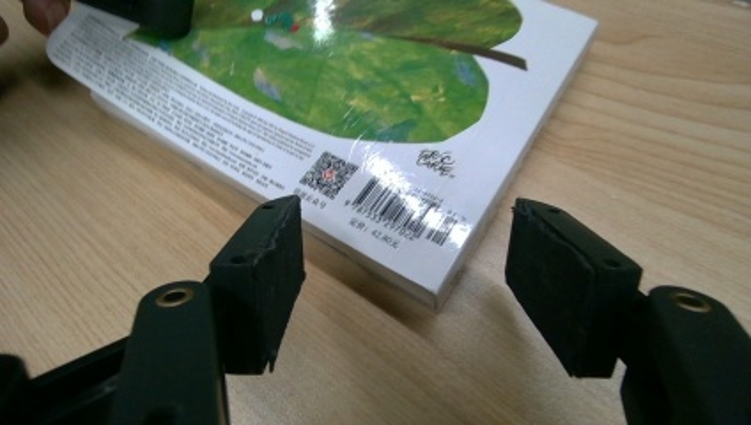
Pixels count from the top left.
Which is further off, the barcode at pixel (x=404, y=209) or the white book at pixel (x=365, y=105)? Farther: the white book
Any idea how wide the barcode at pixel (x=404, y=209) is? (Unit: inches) Around 0.6 inches, I'd say.
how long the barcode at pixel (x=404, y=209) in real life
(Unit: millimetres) About 30 millimetres, I think.
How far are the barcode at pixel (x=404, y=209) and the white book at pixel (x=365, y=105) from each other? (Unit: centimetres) I'd say 4.5 centimetres.
